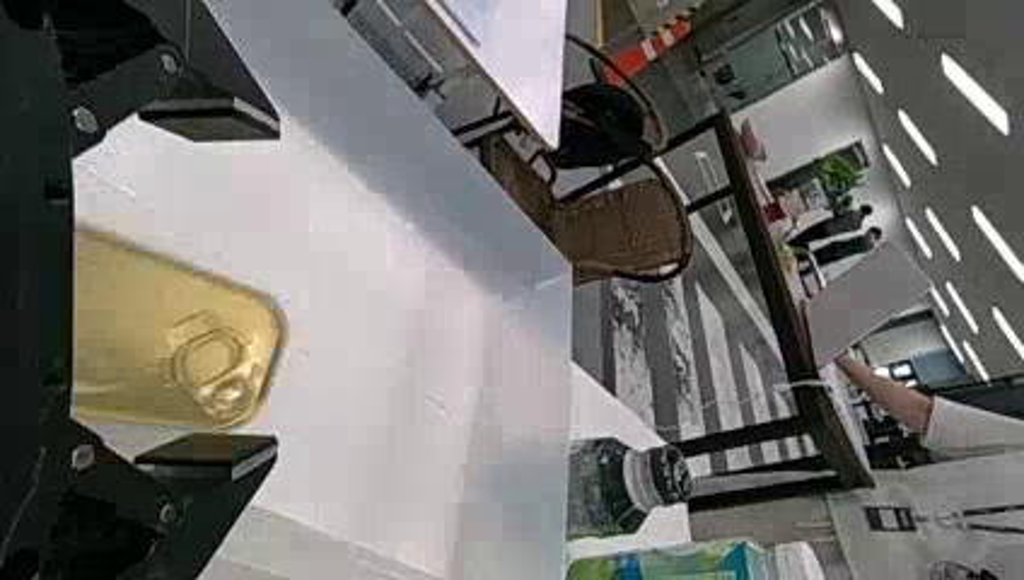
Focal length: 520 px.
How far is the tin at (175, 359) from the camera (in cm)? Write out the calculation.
Physical size ≈ 7.9 cm
Opposite edges: (171, 427), (181, 261)
Apparent size = √((181 - 171)² + (427 - 261)²) = 166 px
Distance from the camera = focal length · physical size / apparent size = 520 · 7.9 / 166 = 24.7 cm
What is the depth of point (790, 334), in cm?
118.9
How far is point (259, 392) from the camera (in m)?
0.258
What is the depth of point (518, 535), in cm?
31.1
